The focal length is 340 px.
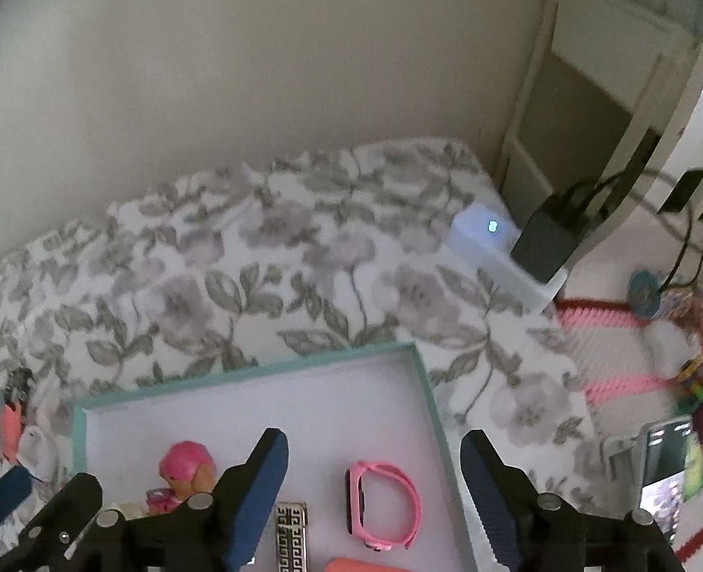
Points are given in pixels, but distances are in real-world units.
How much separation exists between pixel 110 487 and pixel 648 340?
55.8 cm

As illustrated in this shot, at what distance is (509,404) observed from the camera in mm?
233

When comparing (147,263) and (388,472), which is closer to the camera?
(388,472)

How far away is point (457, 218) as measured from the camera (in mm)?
302

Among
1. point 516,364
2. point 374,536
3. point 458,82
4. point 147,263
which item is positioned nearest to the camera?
point 374,536

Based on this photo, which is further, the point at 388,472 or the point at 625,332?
the point at 625,332

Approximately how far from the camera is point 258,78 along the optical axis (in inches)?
13.89

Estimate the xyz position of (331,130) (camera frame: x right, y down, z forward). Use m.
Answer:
(-0.029, -0.213, 0.429)

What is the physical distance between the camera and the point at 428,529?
18.3 centimetres

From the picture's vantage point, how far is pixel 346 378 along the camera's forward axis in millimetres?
247

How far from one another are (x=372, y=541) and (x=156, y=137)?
0.502 meters

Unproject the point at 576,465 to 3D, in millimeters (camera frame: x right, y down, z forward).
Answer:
(182, 137, 201)

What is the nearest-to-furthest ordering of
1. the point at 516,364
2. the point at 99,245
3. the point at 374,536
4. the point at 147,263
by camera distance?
1. the point at 374,536
2. the point at 516,364
3. the point at 147,263
4. the point at 99,245

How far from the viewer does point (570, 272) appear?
0.899ft

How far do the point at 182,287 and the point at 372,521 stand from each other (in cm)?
25.4

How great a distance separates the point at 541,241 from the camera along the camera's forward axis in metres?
0.234

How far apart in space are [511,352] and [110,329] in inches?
14.92

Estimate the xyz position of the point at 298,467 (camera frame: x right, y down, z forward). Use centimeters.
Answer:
(-3.9, 12.5, 21.1)

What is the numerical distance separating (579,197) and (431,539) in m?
0.275

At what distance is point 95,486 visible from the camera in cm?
9.8

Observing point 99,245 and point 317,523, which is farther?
point 99,245

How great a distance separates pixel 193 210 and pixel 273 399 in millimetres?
246

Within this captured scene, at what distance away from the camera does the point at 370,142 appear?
1.487 ft
